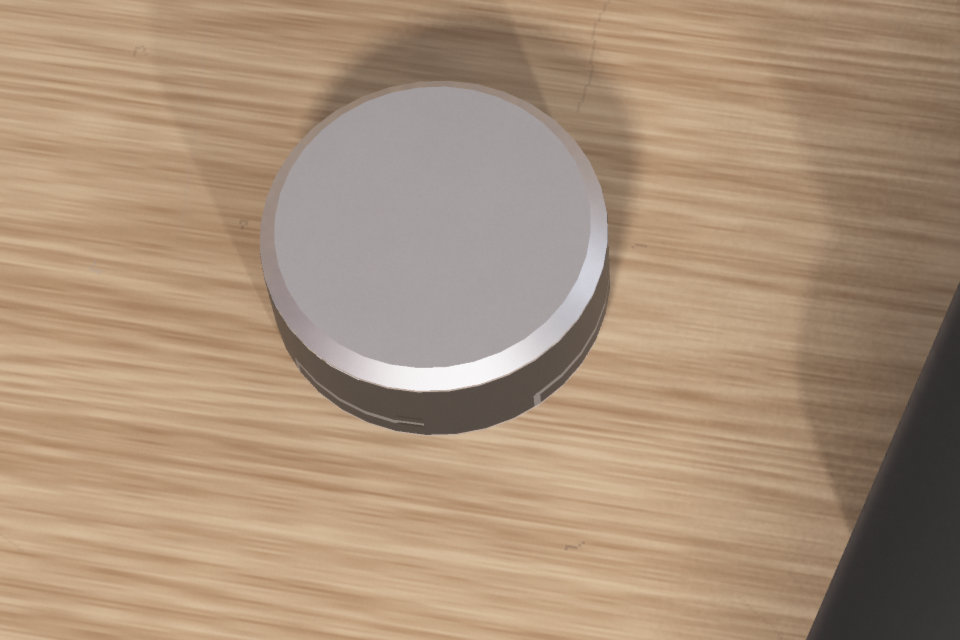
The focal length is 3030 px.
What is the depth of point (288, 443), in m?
0.750
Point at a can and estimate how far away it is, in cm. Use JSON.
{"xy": [437, 257], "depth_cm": 73.1}
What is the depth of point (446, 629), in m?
0.726
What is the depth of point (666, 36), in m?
0.794
